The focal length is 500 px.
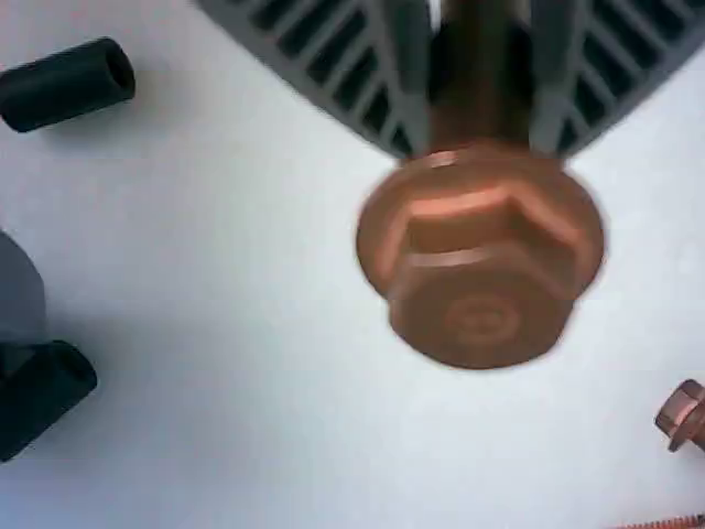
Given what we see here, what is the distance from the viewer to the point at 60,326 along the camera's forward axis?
27.3 centimetres

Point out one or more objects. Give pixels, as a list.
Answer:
- threaded shank [661, 520]

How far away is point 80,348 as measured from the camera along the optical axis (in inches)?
10.80
